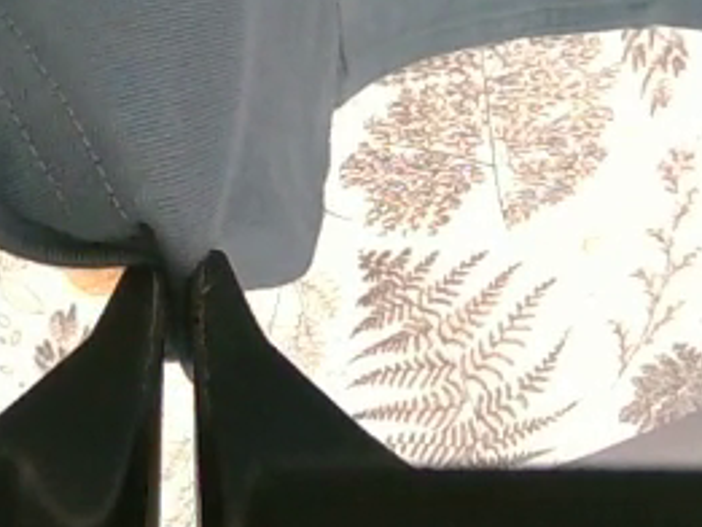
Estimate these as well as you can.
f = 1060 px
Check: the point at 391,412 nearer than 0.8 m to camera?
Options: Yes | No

Yes

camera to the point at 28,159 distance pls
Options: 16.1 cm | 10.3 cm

16.1 cm

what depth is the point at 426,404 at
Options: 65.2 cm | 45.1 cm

45.1 cm

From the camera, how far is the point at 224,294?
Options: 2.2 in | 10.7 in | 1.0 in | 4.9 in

4.9 in

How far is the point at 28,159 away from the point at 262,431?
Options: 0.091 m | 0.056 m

0.091 m

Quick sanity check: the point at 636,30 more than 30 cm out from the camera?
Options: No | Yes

Yes

